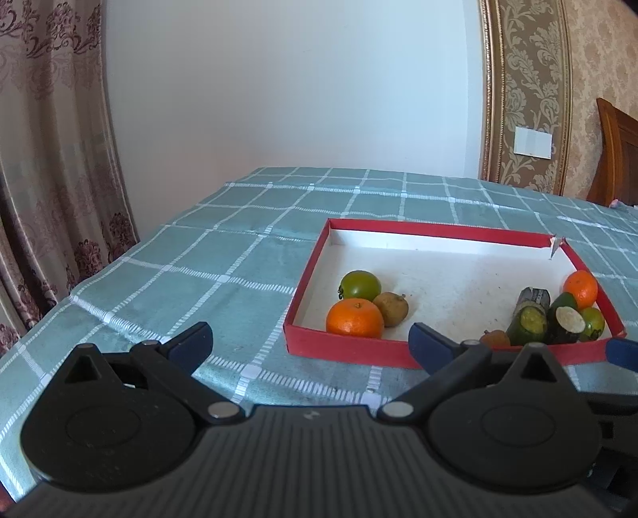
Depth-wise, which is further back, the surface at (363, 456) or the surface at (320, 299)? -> the surface at (320, 299)
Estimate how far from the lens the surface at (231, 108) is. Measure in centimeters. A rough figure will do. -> 82 centimeters
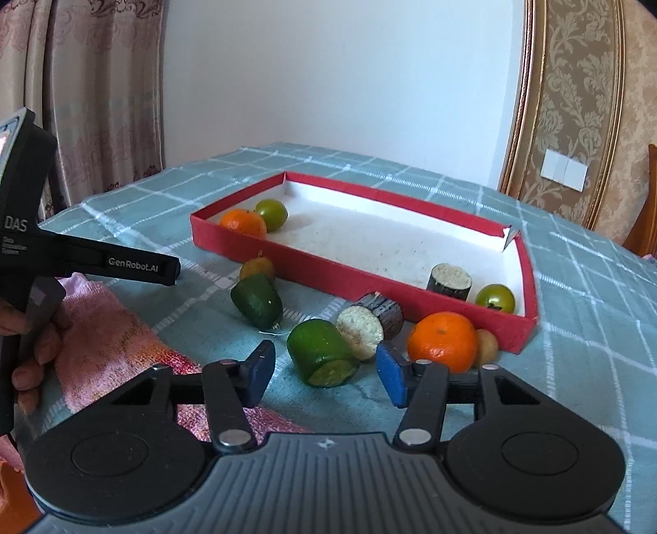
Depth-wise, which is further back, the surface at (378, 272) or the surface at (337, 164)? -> the surface at (337, 164)
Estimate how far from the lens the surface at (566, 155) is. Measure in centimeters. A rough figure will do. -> 67 centimeters
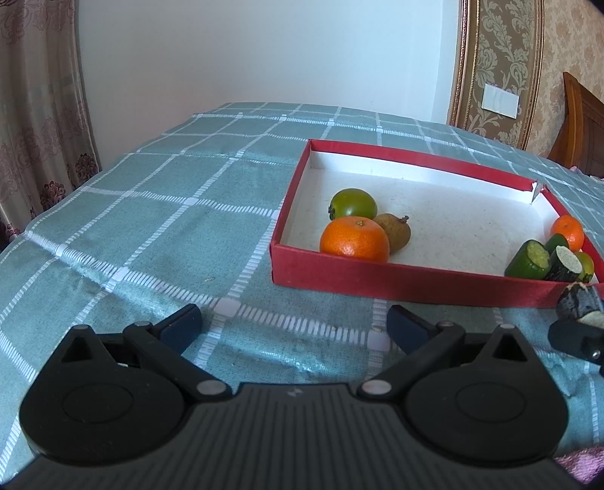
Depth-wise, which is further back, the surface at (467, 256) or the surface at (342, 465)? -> the surface at (467, 256)
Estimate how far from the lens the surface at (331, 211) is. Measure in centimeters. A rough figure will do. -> 21 centimeters
